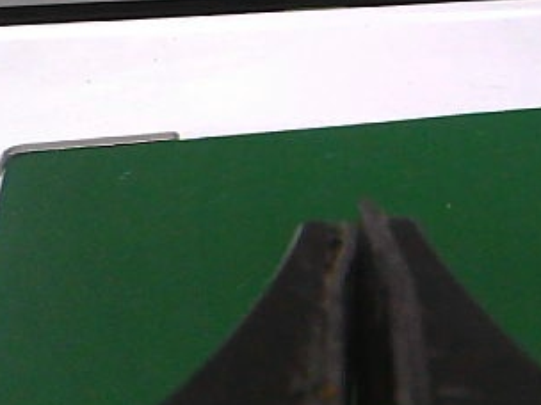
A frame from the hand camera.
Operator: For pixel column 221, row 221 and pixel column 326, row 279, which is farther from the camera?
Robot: Pixel column 221, row 221 is farther.
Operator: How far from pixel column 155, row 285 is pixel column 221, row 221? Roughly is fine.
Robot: Just about 4cm.
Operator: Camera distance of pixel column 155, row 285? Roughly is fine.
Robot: That's 36cm.
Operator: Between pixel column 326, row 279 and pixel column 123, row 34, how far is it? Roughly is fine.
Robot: Straight line: 50cm.
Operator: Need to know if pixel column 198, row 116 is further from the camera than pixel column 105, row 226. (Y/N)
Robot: Y
